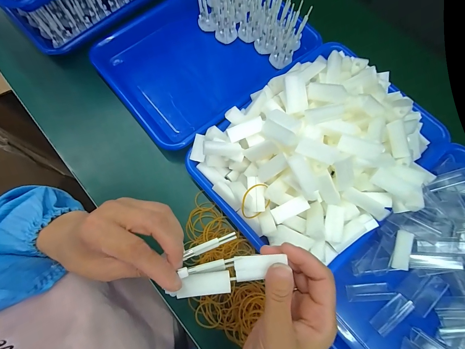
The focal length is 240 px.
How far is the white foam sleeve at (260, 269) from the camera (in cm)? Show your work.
Opposite edges: (234, 269), (287, 264)
Real size ≈ 4.6 cm
Size in pixels = √((287 - 234)² + (269 - 264)²) = 53 px
Distance = focal length · real size / size in pixels = 240 · 4.6 / 53 = 20.8 cm
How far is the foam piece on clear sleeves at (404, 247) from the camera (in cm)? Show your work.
Opposite edges: (405, 230), (398, 269)
Real size ≈ 4.8 cm
Size in pixels = √((405 - 398)² + (269 - 230)²) = 40 px
Distance = focal length · real size / size in pixels = 240 · 4.8 / 40 = 28.8 cm
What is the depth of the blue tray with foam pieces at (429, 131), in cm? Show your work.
Opposite edges: (248, 241), (416, 103)
Real size ≈ 28.6 cm
Size in pixels = √((416 - 248)² + (241 - 103)²) = 217 px
Distance = focal length · real size / size in pixels = 240 · 28.6 / 217 = 31.6 cm
